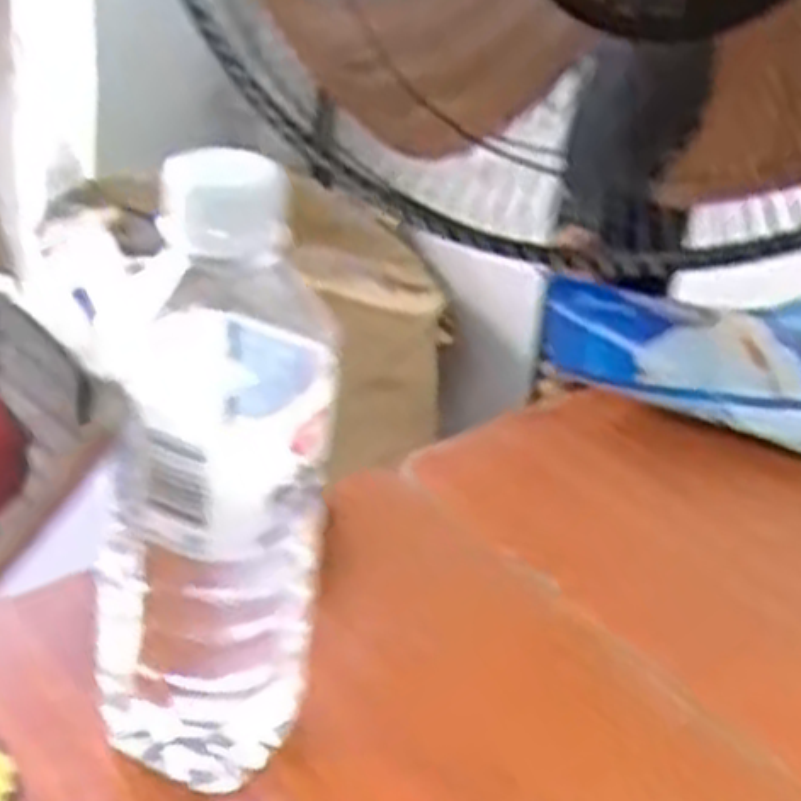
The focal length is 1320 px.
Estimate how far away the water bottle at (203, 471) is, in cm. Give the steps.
Opposite edges: (256, 153), (183, 786)
Actual size: about 20.3 cm
Size in the image = sqrt((256 - 183)^2 + (786 - 153)^2) = 637 px
Depth = focal length * actual size / size in the image = 1320 * 20.3 / 637 = 42.1 cm
